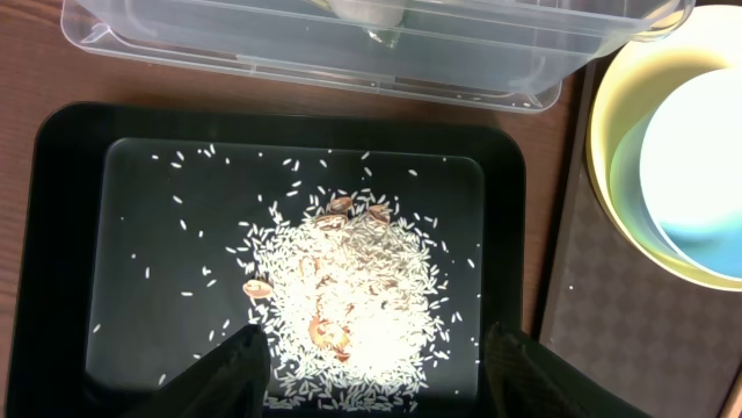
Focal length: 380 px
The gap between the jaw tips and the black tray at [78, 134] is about 22 centimeters.
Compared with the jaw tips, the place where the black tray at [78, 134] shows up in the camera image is higher.
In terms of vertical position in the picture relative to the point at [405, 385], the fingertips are further up.
